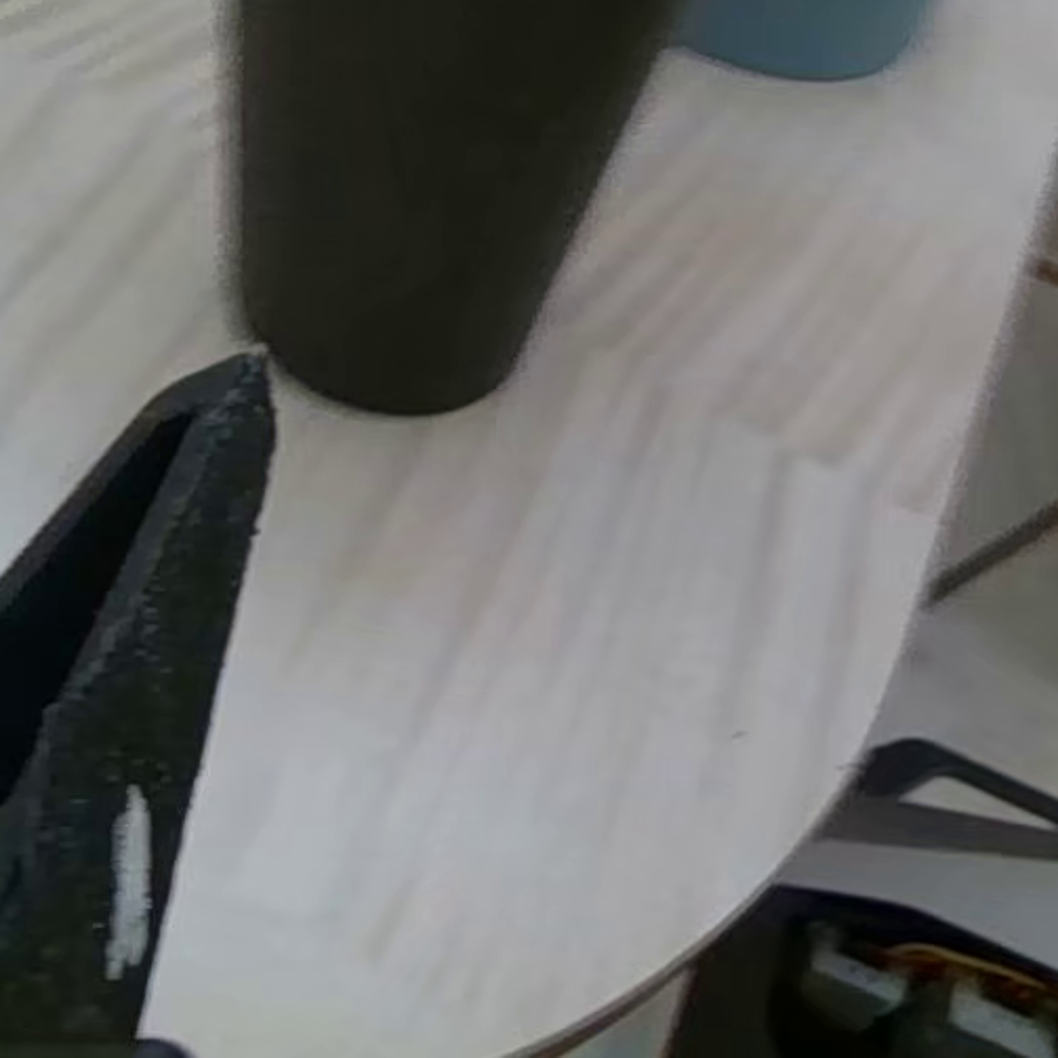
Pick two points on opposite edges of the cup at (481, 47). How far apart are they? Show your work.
Physical span ≈ 6.7 cm
Edges: (231, 41), (658, 52)
Span in the image = √((658 − 231)² + (52 − 41)²) = 427 px
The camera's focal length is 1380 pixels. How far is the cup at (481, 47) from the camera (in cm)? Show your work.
Depth = focal length × physical span / span in the image = 1380 × 6.7 / 427 = 21.7 cm
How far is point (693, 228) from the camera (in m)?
0.34
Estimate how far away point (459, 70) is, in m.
0.20
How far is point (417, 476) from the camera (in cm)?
26.9
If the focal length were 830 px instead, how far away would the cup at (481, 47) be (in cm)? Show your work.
Depth = focal length × physical span / span in the image = 830 × 6.7 / 427 = 13.0 cm
